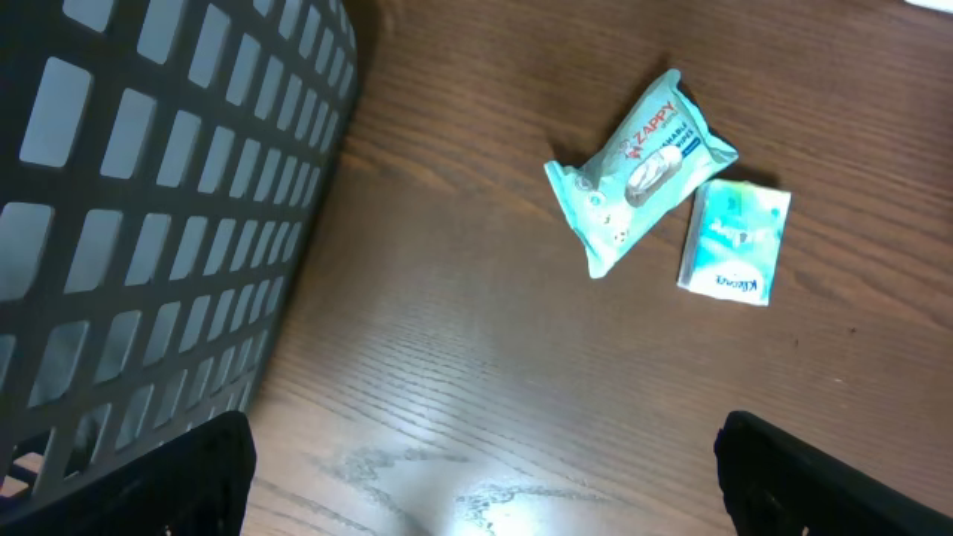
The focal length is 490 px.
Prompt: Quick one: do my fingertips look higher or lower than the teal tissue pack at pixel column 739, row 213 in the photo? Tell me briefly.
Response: The fingertips are lower in the photo.

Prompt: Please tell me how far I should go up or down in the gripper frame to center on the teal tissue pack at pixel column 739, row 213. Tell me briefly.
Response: It's 0.030 m down.

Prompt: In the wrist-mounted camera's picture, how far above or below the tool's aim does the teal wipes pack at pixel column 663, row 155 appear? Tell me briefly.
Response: Just 0.005 m up.

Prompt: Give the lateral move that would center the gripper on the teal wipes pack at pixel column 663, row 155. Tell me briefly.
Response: It comes to 0.112 m right.

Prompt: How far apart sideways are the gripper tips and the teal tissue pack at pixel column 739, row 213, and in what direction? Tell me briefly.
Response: Estimate: 0.163 m right.

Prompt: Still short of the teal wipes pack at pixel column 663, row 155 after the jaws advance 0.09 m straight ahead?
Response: yes

